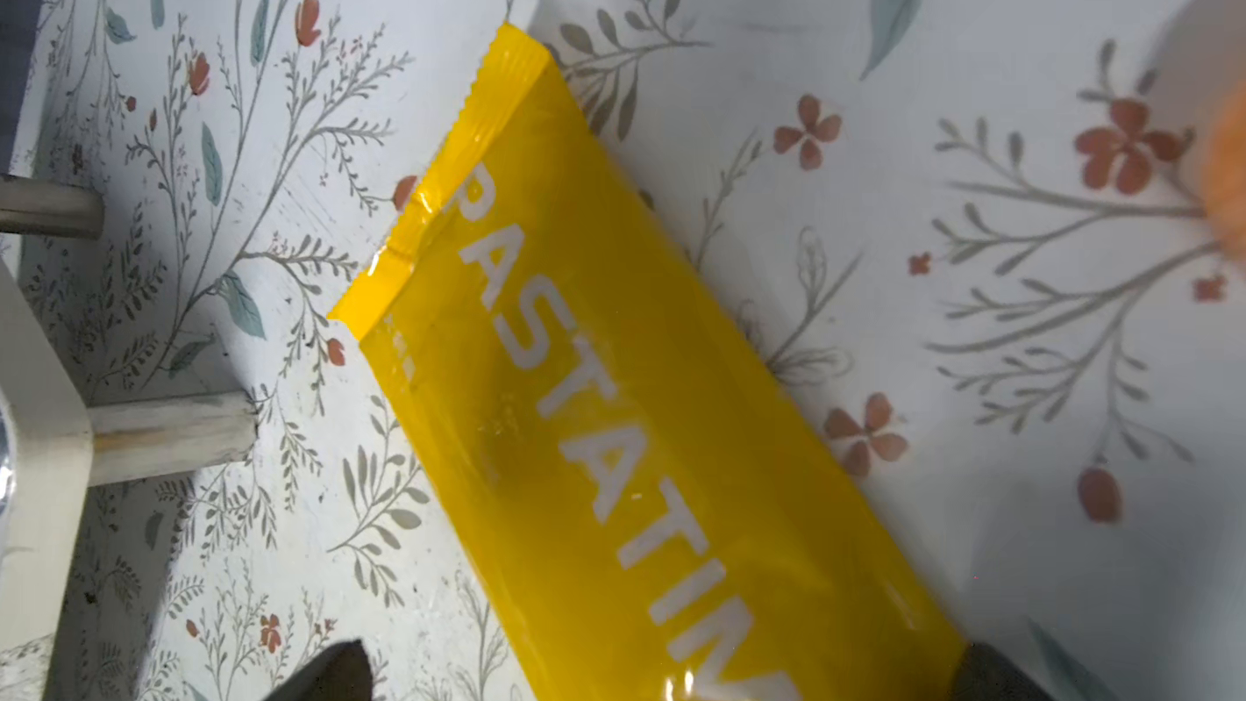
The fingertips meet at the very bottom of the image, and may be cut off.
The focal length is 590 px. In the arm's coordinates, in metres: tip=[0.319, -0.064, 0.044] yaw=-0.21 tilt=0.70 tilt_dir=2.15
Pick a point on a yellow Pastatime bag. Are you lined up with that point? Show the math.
Yellow Pastatime bag: at (734, 641)
Going straight down, the gripper lands at: (672, 661)
Gap right in the picture ≈ 0.011 m
Gap up in the picture ≈ 0.005 m
Picture right, in the arm's axes = (cos(yaw), sin(yaw)) = (cos(-0.21), sin(-0.21)) = (0.978, -0.208)
Picture up, in the arm's axes = (-sin(yaw), cos(yaw)) = (0.208, 0.978)
Move = gap right × picture right + gap up × picture up = 0.011 × (0.978, -0.208) + 0.005 × (0.208, 0.978) = (0.012, 0.003) m
Target = tip + move = (0.319, -0.064) + (0.012, 0.003) = (0.331, -0.061) m
Length of the move = √(0.012² + 0.003²) = 0.012 m
Lined up (within 0.02 m)? 0.012 < 0.02, so yes
